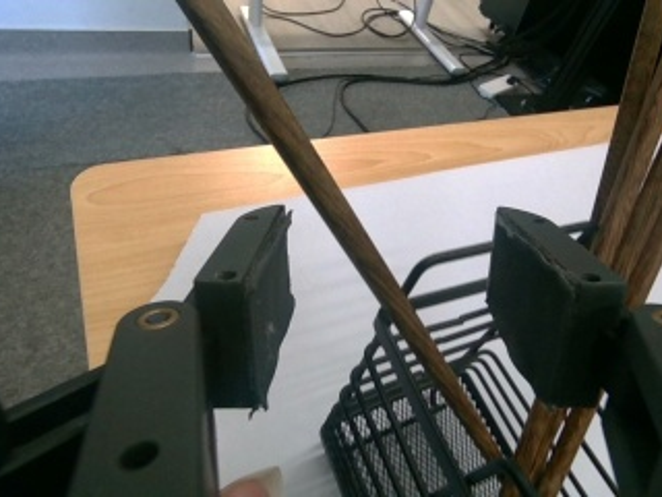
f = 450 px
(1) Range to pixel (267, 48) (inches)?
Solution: Around 64.4 inches.
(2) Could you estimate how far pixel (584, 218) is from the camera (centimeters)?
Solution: Around 36.2 centimeters.
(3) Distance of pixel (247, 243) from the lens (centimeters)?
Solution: Around 9.2 centimeters.
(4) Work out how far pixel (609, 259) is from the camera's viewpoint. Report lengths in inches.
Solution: Around 4.9 inches.
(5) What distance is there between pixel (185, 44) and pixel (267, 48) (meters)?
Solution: Around 0.281 meters.
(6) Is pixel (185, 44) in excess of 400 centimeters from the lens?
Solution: No.
